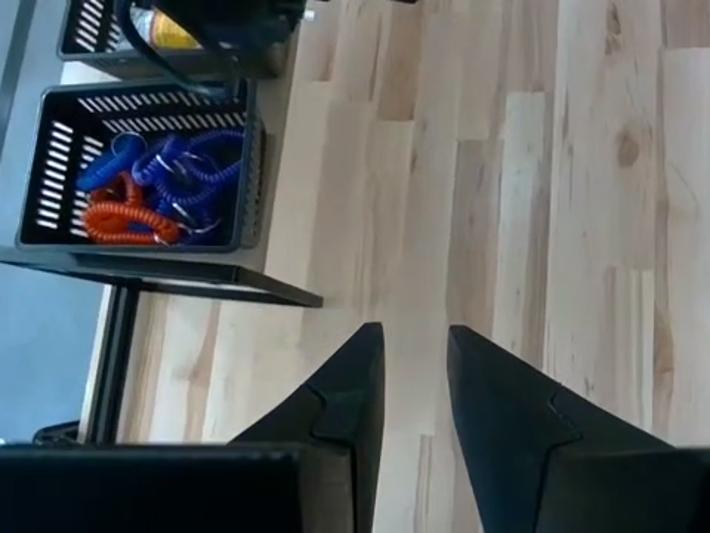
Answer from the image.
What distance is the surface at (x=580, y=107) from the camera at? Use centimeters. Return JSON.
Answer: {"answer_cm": 44.1}
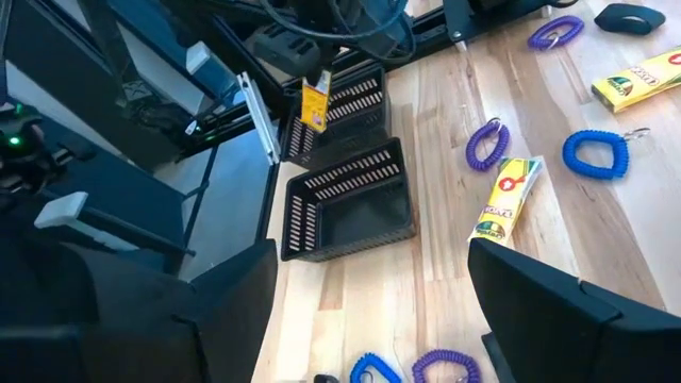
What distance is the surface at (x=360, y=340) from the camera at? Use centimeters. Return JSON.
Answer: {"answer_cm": 34.7}
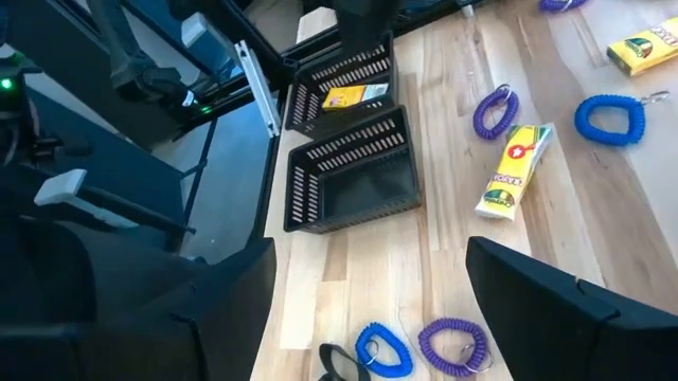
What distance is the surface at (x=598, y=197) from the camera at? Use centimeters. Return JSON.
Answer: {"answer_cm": 28.3}
